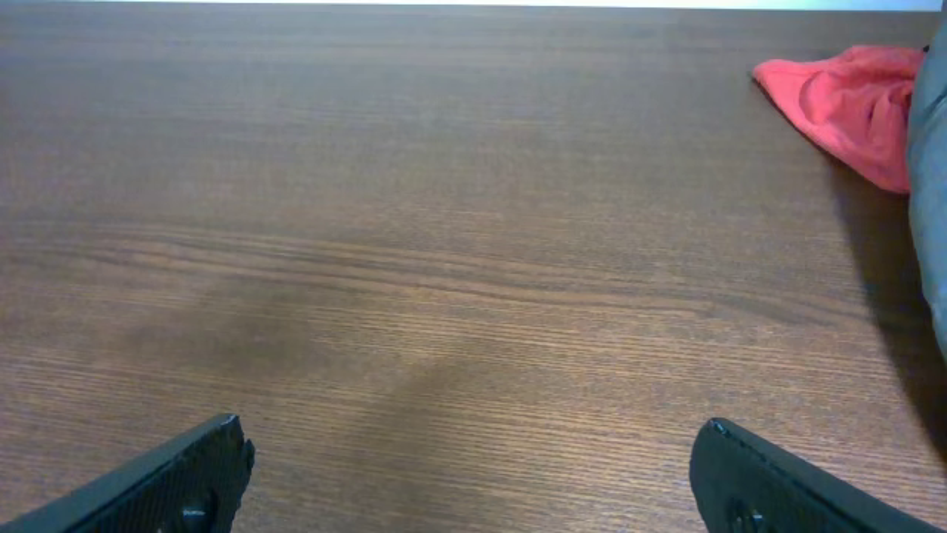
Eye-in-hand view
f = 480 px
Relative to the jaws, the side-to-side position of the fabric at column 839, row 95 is 285 millimetres right.
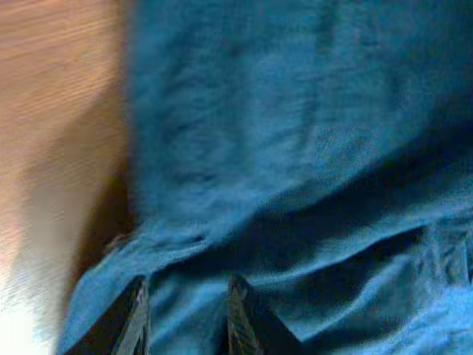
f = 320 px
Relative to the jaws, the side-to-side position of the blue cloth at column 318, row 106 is 73 millimetres right.
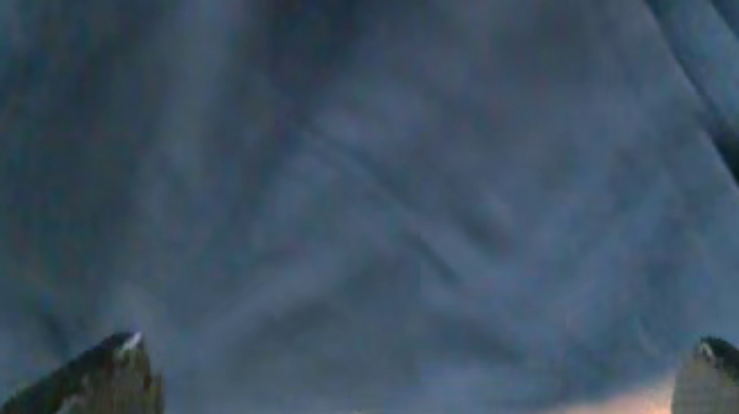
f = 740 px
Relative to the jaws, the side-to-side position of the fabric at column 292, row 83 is 45 millimetres left.
